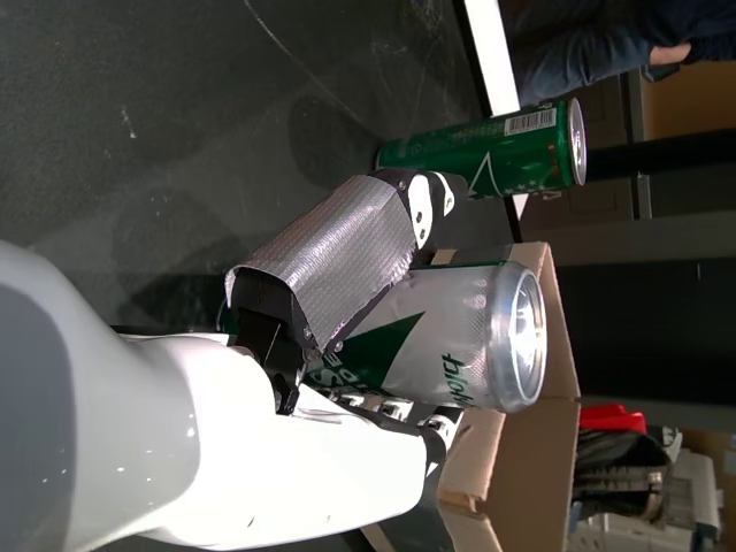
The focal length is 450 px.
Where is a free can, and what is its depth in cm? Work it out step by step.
Location: (483, 151)
Edges: (474, 122), (490, 196)
Span in pixels = sqrt((490 - 474)^2 + (196 - 122)^2) = 76 px
True span: about 4.6 cm
Distance = focal length * true span / span in pixels = 450 * 4.6 / 76 = 27.2 cm
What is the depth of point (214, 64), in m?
0.201
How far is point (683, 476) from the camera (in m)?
2.896
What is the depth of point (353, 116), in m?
0.293
